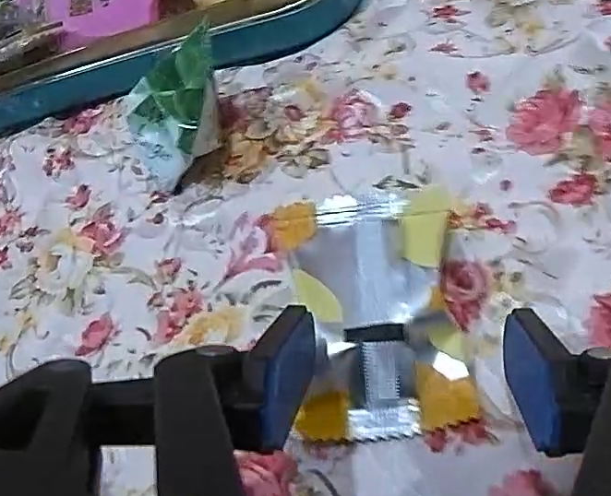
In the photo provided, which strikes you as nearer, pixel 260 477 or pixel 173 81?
pixel 260 477

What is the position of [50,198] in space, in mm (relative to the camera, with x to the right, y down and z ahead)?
(-116, -19, 297)

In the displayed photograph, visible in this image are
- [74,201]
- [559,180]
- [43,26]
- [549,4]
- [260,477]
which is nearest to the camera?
[260,477]

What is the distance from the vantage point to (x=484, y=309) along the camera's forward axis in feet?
0.620

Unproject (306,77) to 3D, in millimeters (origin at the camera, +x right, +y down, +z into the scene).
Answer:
(0, -72, 287)

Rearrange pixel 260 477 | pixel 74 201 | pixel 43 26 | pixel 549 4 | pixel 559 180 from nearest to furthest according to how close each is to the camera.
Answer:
pixel 260 477 < pixel 559 180 < pixel 549 4 < pixel 74 201 < pixel 43 26

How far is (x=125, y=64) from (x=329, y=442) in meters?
0.213

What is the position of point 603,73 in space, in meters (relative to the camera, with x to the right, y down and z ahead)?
(0.106, -0.062, 0.224)

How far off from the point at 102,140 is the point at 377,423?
0.634ft

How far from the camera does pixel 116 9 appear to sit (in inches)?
12.77

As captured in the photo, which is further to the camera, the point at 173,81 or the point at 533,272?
the point at 173,81

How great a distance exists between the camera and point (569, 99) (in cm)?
22.2

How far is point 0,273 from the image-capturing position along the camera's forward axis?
0.274 metres

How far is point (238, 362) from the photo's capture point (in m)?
0.101

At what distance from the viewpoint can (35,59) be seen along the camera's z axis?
1.078ft

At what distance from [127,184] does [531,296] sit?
0.578 feet

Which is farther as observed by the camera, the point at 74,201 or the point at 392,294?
the point at 74,201

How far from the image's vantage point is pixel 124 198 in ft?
0.904

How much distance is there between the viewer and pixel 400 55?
0.278 m

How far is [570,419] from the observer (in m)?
0.088

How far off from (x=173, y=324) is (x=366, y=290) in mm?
72

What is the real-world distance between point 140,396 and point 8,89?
29.1cm

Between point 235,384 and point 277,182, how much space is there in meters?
0.161
